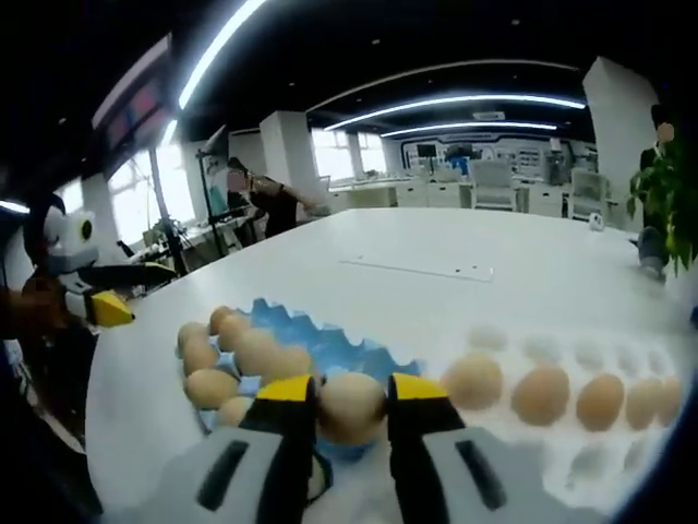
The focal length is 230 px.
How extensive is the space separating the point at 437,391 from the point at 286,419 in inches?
2.44

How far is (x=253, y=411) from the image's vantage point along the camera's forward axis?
6.6cm

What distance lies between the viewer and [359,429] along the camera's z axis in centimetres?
8.8

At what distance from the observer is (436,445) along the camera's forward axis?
1.85 inches

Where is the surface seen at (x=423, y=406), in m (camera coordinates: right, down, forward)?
(0.028, 0.053, 0.074)

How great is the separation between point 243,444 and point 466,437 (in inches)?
2.58

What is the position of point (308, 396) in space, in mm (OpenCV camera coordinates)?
(-18, 53, 84)

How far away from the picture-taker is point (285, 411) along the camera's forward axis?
6.9cm

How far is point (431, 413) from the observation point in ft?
0.223

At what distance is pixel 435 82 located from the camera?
2364 mm

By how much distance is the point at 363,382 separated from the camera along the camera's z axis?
0.341 feet

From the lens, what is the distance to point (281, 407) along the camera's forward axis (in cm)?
7.1

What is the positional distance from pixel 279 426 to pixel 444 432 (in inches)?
2.04

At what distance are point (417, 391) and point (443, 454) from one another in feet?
0.141

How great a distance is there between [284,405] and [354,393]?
0.120 ft

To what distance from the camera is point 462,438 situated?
0.158 feet

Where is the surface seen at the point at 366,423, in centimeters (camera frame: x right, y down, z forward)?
(0.7, 7.1, 9.0)
